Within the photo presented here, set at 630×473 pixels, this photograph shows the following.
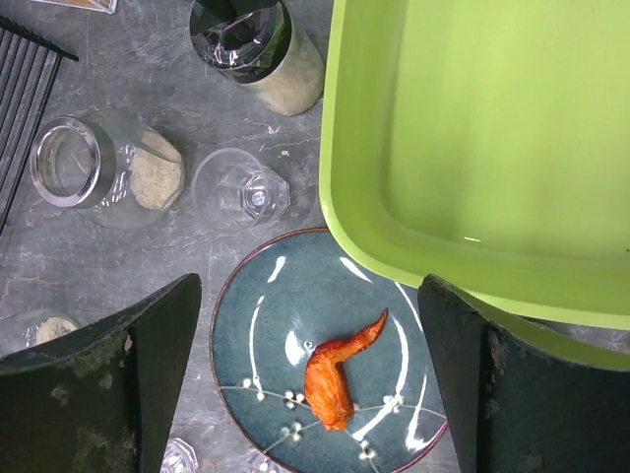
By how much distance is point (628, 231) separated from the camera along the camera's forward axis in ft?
0.89

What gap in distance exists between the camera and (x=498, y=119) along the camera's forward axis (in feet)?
0.96

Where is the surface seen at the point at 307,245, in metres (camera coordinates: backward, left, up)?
(-0.320, 0.005, -0.007)

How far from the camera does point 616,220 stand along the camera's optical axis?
27.3cm

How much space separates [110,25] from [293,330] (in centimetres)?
36.1

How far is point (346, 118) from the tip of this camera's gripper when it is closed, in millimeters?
155

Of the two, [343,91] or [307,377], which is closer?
[343,91]

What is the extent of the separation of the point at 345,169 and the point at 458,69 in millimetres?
127

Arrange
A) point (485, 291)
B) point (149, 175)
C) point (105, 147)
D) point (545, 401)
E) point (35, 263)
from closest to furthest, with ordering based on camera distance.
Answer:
point (545, 401) < point (485, 291) < point (105, 147) < point (149, 175) < point (35, 263)

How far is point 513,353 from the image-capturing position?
81mm

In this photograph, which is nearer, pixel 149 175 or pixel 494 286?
pixel 494 286

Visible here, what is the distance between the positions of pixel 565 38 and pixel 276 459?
404 millimetres

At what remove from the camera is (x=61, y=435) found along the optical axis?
0.07 metres

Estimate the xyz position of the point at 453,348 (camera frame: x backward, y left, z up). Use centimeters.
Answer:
(-11.4, -4.2, -3.3)

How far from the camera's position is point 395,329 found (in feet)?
1.03

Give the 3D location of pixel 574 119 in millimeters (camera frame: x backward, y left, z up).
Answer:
(-278, -191, 86)

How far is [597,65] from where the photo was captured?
273 mm

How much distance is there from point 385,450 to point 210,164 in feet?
0.89

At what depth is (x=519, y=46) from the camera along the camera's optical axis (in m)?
0.29

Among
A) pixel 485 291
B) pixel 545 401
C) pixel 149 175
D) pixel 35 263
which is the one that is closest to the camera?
pixel 545 401

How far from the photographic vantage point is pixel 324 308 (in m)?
0.33

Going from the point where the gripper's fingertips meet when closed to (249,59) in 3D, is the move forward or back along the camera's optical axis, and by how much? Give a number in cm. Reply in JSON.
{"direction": "forward", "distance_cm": 8.5}

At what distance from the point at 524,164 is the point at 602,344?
5.72 inches

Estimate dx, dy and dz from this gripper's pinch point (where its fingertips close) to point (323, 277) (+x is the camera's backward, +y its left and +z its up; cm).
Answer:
(-18.0, -1.1, -1.6)

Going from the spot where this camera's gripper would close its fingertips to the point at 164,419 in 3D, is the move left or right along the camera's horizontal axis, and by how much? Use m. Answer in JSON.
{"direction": "left", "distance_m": 0.042}

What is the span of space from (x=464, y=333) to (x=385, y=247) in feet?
0.55

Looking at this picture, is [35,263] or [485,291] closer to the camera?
[485,291]
